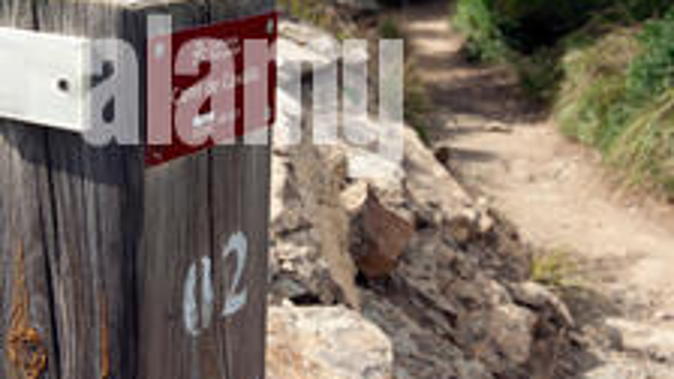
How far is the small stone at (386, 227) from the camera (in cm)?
444.9
